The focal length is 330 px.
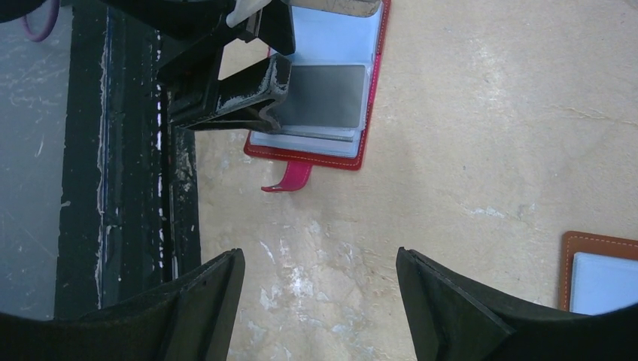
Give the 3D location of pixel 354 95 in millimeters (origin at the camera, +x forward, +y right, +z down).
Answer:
(263, 24, -71)

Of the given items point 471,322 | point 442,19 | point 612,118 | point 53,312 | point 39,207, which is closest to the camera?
point 471,322

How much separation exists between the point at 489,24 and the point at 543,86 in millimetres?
66

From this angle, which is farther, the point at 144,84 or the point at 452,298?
the point at 144,84

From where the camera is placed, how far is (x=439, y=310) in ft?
0.308

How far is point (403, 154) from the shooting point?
0.256 m

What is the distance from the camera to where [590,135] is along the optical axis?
0.747 ft

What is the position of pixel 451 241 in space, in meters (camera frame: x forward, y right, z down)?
(0.236, 0.092, 0.042)

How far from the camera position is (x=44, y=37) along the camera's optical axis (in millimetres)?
369

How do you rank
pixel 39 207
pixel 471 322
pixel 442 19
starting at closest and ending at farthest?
1. pixel 471 322
2. pixel 442 19
3. pixel 39 207

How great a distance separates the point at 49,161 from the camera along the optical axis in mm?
332

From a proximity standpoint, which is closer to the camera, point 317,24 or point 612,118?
point 612,118

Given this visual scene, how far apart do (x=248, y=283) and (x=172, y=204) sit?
0.105 m

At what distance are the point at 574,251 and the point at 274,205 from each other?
8.54 inches

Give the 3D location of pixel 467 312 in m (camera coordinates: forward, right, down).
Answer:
(0.077, 0.034, 0.031)

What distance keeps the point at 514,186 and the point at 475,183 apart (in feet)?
0.086

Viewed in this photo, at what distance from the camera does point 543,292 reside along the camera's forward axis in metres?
0.217

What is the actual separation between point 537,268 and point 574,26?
0.184m

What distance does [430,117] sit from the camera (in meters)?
0.257

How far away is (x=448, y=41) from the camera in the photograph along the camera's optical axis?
26.5 cm

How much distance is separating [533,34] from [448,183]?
136 millimetres

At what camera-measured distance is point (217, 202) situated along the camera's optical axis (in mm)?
287
